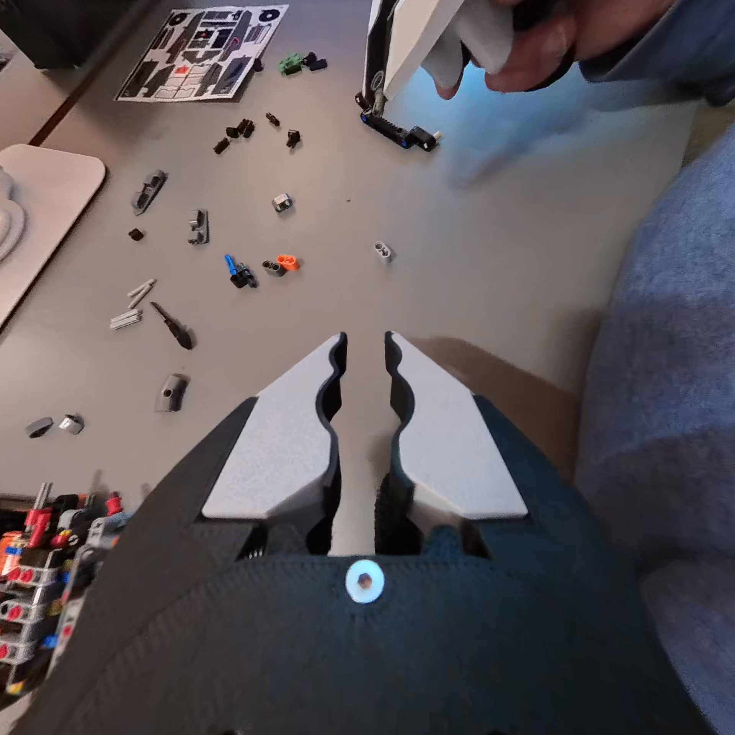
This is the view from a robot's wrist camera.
Prompt: Determine the distance from the point at (516, 167) to the point at (491, 120). Give it in mm. Tell me briefly.
Response: ~52 millimeters

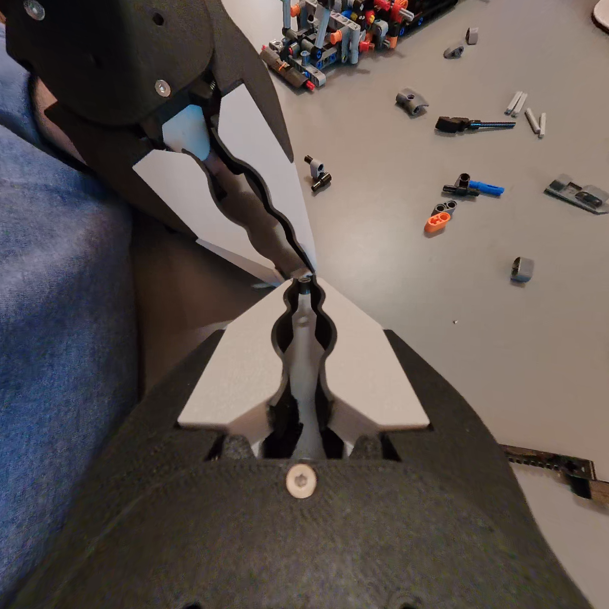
Prompt: Determine the distance from the point at (116, 310) to the point at (313, 62). Give it in mm. Tell me briefly.
Response: ~281 millimeters

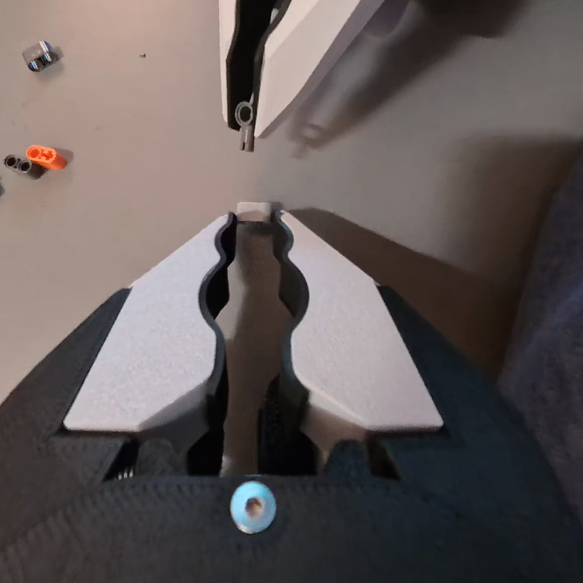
Prompt: Determine the distance from the point at (248, 199) to the point at (91, 333). Give it in mm. Tell me briefly.
Response: ~96 millimeters

